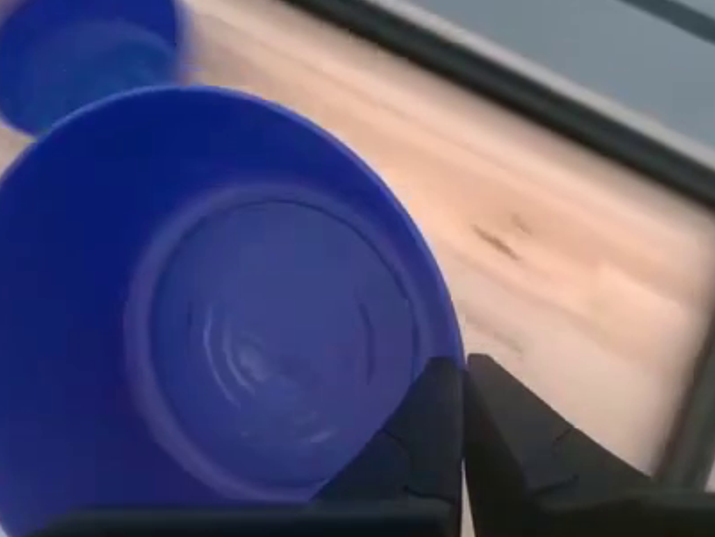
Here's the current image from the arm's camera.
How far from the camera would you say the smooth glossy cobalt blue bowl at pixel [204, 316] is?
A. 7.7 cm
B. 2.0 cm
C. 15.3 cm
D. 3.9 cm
C
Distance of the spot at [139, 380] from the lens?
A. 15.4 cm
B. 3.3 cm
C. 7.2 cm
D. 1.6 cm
A
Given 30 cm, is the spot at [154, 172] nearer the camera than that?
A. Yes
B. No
A
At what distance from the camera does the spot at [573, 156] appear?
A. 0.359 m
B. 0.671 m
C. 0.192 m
A
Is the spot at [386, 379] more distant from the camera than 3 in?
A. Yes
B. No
A
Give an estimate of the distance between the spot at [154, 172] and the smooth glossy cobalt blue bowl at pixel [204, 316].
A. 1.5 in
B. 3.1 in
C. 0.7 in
A
